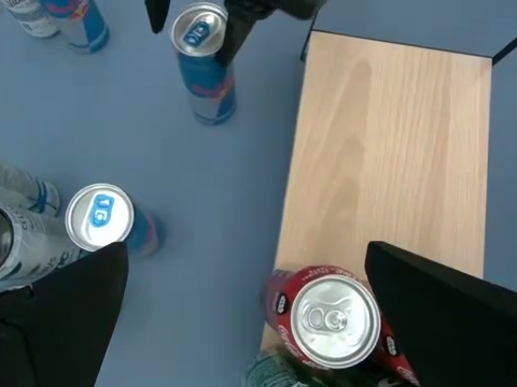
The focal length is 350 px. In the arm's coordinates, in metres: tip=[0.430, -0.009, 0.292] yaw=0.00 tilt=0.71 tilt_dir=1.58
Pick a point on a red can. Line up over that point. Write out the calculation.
Red can: pixel (332, 318)
Spot straight below the gripper: (228, 306)
Error right in the image ≈ 0.059 m
Error up in the image ≈ -0.016 m
Image right, in the arm's axes = (cos(yaw), sin(yaw)) = (cos(0.00), sin(0.00)) = (1.000, 0.000)
Image up, in the arm's axes = (-sin(yaw), cos(yaw)) = (0.000, 1.000)
Move = error right · image right + error up · image up = 0.059 · (1.000, 0.000) + (-0.016) · (0.000, 1.000) = (0.059, -0.016) m
New position = tip + move = (0.430, -0.009) + (0.059, -0.016) = (0.489, -0.025) m
Distance to move = √(0.059² + (-0.016)²) = 0.061 m
Lined up already (within 0.02 m)? 0.061 ≥ 0.02, so no
